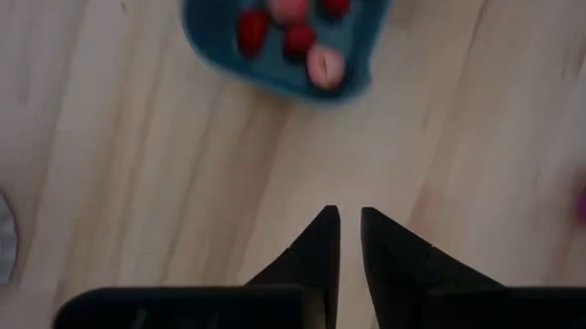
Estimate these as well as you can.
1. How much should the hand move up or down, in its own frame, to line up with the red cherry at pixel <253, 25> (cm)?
Go 7.1 centimetres up.
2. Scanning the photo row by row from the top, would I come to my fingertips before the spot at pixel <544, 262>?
Yes.
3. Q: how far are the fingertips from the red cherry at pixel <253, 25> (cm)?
Something like 15.0 centimetres.
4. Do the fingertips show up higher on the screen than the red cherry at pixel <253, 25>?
No.
